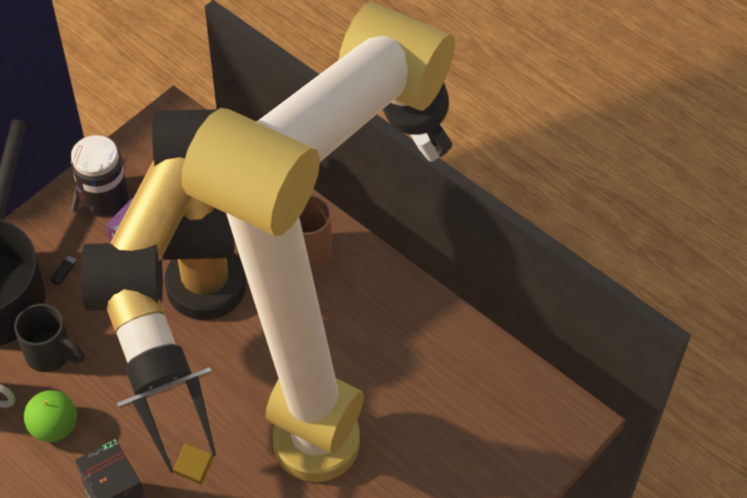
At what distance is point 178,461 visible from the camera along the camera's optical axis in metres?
1.966

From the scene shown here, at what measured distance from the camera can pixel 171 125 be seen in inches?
80.59

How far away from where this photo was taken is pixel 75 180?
2297 mm

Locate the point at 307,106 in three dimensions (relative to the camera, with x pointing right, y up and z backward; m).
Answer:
(-0.066, 0.143, -1.514)

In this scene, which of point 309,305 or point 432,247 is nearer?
point 309,305

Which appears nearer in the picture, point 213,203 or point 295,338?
point 213,203

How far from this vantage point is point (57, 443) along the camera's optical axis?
213.0 cm

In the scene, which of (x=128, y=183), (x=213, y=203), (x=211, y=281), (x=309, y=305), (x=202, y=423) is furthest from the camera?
(x=128, y=183)

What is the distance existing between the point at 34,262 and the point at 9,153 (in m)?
0.193

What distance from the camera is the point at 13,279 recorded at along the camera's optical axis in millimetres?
2278

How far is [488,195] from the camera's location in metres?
2.252

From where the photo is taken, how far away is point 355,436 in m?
2.103

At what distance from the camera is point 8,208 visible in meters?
2.913

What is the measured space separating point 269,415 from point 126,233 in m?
0.312

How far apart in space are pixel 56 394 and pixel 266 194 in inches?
32.06

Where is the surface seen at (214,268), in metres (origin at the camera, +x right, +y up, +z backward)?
(-0.230, -0.028, -2.185)

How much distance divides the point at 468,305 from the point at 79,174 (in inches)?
24.29
